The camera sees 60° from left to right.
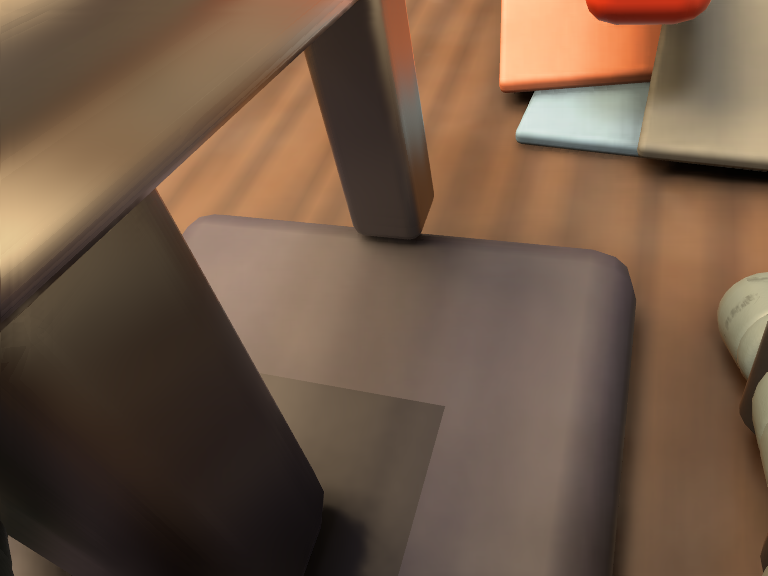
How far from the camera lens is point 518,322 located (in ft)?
0.411

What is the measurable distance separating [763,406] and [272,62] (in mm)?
86

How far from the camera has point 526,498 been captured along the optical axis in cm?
10.3

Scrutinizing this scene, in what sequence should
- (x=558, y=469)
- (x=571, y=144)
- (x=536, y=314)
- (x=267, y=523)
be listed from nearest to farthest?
(x=267, y=523), (x=558, y=469), (x=536, y=314), (x=571, y=144)

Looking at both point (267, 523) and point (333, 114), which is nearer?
point (267, 523)

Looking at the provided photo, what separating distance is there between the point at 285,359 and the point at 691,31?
0.475 ft

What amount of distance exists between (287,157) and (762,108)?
0.129 meters

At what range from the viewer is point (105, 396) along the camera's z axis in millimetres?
52

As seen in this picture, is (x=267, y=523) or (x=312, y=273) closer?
(x=267, y=523)

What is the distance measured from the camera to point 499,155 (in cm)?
18.7

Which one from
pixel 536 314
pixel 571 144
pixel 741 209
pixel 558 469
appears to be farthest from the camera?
pixel 571 144

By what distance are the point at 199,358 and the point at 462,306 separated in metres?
0.075

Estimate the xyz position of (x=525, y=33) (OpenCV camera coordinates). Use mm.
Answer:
(45, -80, 208)

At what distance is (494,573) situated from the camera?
97mm

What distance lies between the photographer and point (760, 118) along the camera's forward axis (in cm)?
16.1

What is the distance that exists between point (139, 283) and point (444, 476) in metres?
0.069

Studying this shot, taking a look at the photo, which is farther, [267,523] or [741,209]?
[741,209]

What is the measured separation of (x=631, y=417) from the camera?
0.420ft

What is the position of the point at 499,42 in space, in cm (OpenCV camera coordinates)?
(4.0, -8.4, 22.6)

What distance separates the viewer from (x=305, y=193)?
0.190 meters

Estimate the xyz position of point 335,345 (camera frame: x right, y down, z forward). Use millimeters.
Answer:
(-9, 11, 129)

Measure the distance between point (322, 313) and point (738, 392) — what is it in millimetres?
83

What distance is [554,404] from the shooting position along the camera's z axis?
0.113m
